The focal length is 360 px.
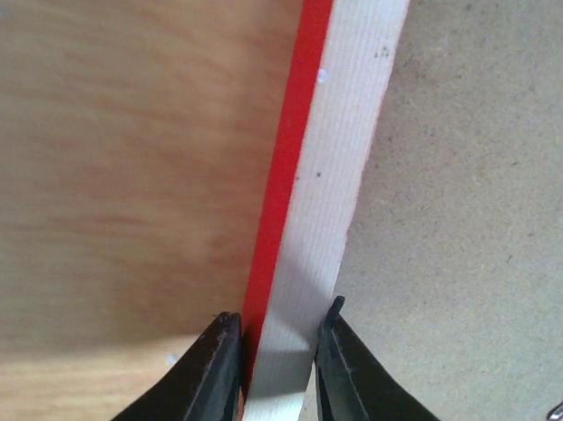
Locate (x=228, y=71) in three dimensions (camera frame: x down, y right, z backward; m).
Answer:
(-0.032, -0.012, -0.081)

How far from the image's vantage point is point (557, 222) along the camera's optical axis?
12.3 centimetres

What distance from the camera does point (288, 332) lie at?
0.08 meters

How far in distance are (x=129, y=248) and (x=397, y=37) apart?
77mm

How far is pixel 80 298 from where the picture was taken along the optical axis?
0.09 meters

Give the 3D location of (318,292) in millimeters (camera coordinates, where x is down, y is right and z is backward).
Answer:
(19, 9, -82)

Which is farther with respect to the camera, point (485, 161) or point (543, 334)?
point (543, 334)

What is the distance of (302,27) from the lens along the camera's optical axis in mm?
79

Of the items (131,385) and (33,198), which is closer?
(33,198)

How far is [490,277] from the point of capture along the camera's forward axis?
4.83 inches

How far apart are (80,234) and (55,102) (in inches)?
1.19

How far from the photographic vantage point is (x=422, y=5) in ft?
0.28

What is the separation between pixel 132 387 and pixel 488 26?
139 mm

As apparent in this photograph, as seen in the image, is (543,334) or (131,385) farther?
(543,334)

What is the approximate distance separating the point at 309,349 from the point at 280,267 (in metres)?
0.02

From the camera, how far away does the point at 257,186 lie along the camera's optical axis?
9.1 centimetres

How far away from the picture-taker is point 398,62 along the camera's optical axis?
0.294ft
